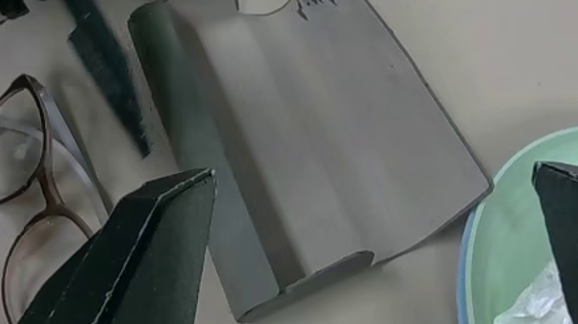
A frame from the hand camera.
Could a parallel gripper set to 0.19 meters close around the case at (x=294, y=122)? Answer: yes
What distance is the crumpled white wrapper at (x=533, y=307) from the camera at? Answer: roughly 0.198 meters
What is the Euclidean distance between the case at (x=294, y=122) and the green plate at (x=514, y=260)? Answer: roughly 0.113 meters
